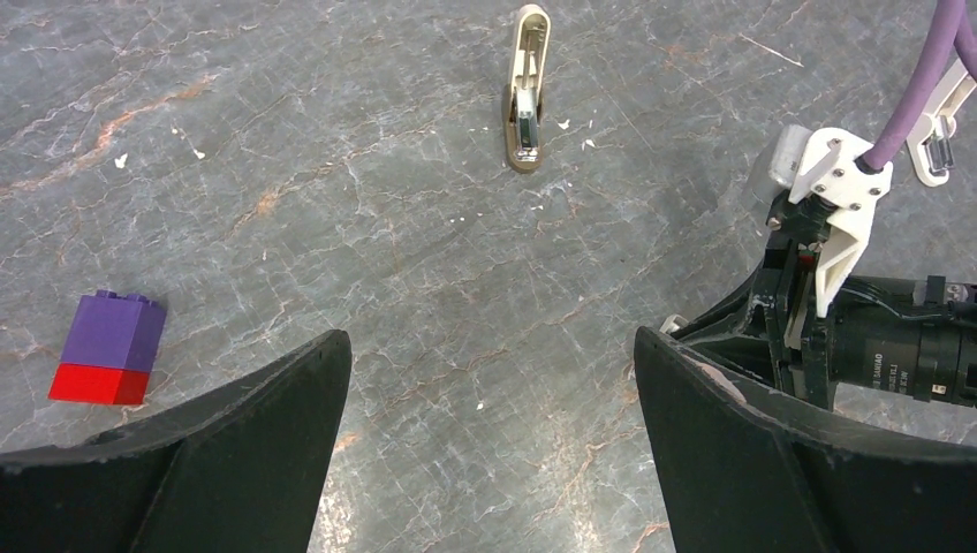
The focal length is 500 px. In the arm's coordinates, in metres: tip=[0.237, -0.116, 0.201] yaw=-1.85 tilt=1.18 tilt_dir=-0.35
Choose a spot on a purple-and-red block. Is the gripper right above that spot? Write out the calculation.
Purple-and-red block: pixel (110, 350)
Where the gripper would land: (443, 388)
Offset right in the image ≈ -0.185 m
Offset up in the image ≈ 0.015 m
Image right, in the arm's axes = (cos(yaw), sin(yaw)) = (cos(-1.85), sin(-1.85)) = (-0.276, -0.961)
Image up, in the arm's axes = (-sin(yaw), cos(yaw)) = (0.961, -0.276)
Move = offset right * image right + offset up * image up = -0.185 * (-0.276, -0.961) + 0.015 * (0.961, -0.276) = (0.065, 0.174) m
Target = tip + move = (0.237, -0.116) + (0.065, 0.174) = (0.302, 0.058) m
Distance to move = sqrt(0.065^2 + 0.174^2) = 0.186 m
Lined up (within 0.02 m)? 0.186 >= 0.02, so no
